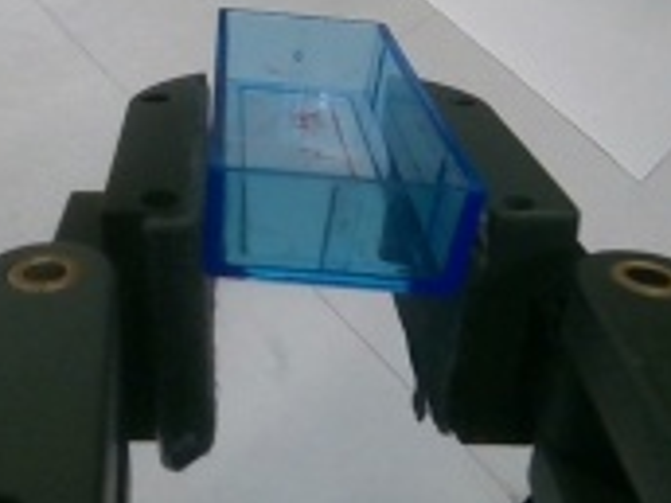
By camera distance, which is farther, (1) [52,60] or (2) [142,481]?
(1) [52,60]

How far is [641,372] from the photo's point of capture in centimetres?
7.0

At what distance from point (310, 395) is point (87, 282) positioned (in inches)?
4.77

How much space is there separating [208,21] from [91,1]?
1.30 inches

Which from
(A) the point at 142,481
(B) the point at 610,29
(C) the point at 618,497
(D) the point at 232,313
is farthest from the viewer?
(B) the point at 610,29

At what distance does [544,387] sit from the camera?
0.09 metres

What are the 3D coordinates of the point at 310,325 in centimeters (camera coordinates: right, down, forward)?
(-0.7, 1.7, 20.1)

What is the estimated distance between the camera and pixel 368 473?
0.19 meters

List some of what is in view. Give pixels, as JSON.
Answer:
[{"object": "box", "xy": [333, 161]}]

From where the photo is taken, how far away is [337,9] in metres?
0.25

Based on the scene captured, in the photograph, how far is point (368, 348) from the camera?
0.20 meters

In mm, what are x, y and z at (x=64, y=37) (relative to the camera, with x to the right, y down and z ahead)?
(-73, -57, 219)

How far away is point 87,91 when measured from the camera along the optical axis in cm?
21.3

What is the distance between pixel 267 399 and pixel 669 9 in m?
0.20

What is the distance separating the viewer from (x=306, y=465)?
18.5 centimetres

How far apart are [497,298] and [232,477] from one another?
10.4cm

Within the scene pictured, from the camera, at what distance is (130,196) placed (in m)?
0.09

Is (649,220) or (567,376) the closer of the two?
(567,376)
